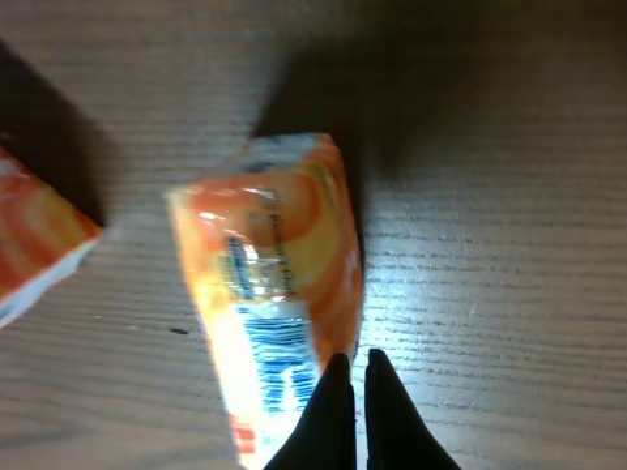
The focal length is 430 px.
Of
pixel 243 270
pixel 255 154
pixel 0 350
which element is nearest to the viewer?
pixel 243 270

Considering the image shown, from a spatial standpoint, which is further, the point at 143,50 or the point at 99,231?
the point at 99,231

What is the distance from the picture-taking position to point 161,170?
0.135 metres

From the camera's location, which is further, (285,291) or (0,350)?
(0,350)

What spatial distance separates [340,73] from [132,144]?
0.067m

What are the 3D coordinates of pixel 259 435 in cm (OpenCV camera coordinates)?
(-1.3, 4.7, 10.1)

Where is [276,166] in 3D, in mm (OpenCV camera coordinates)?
(-7, -14, 86)

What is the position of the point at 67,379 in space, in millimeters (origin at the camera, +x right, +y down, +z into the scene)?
(-100, 59, 182)

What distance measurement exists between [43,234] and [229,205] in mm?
79

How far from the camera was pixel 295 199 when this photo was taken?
8.2 cm

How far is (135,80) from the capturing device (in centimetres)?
12.4

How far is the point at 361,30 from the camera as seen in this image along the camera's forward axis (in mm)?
108

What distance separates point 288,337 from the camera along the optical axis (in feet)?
0.294

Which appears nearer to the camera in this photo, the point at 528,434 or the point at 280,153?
the point at 280,153

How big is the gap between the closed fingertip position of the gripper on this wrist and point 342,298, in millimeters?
20

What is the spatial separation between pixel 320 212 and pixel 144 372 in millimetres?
124

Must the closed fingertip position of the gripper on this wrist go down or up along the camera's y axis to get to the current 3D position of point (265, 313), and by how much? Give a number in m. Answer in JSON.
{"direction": "up", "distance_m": 0.018}

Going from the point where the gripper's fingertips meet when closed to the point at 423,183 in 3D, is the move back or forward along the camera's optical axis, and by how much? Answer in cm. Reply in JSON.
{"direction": "forward", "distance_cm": 2.6}

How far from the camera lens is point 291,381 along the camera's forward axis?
0.094 meters

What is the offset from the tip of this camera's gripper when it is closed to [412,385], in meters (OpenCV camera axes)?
(0.028, 0.021, 0.057)

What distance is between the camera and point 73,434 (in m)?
0.196

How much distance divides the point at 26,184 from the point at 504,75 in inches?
5.55

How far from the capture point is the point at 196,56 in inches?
4.66

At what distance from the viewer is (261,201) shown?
0.261 feet

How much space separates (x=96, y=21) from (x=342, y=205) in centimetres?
8.4

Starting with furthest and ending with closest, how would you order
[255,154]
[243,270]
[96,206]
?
[96,206] > [255,154] > [243,270]
